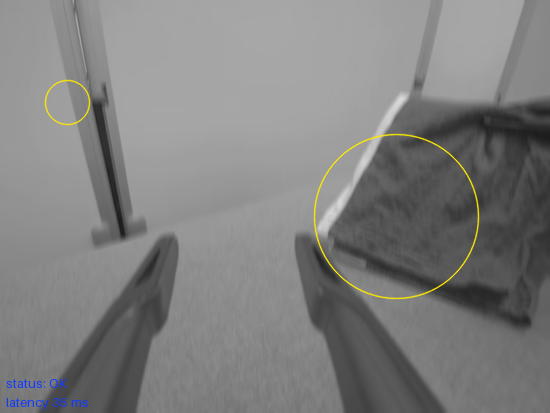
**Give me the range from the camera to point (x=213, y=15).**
around 22.7in

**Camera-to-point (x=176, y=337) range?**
around 7.7in

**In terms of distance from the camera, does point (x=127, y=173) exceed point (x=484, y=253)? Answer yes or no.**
yes

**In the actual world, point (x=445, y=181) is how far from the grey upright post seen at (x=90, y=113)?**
around 21.9in

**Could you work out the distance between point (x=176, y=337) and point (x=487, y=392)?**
around 8.0in

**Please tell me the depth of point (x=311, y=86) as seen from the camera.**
around 31.2in

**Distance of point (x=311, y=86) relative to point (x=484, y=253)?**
around 25.5in

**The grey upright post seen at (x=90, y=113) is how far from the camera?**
around 19.9in

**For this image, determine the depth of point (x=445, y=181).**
around 10.9in

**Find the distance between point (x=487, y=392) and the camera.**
around 7.2in

